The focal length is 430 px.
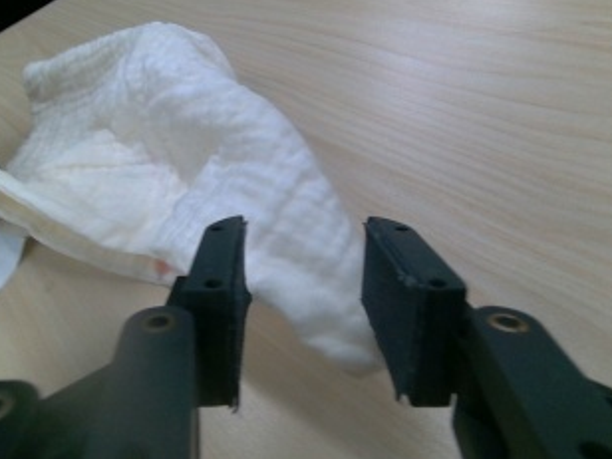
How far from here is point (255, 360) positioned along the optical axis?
14.9 cm

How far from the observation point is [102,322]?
17.2 cm

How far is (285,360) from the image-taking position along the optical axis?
14.7 cm

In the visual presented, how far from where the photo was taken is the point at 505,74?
0.22 m

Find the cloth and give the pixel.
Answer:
(245,205)

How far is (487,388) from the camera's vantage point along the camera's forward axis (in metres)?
0.06

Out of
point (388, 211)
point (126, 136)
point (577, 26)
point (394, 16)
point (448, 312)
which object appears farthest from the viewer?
point (394, 16)

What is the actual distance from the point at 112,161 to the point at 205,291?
164 mm

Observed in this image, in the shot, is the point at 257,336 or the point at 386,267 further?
the point at 257,336

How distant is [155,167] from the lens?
7.90 inches

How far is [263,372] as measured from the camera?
14.6cm

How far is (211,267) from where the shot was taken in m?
0.08

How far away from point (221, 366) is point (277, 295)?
58 millimetres

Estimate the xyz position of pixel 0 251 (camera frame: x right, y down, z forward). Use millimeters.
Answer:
(-162, 12, 215)

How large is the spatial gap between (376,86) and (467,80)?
0.04 m

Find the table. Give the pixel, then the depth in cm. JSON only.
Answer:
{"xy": [493, 108], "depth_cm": 20.5}

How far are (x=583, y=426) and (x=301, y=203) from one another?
0.325 feet

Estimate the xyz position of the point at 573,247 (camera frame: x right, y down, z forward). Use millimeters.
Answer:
(90, 6, 153)

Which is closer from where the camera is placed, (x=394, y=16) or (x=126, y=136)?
(x=126, y=136)
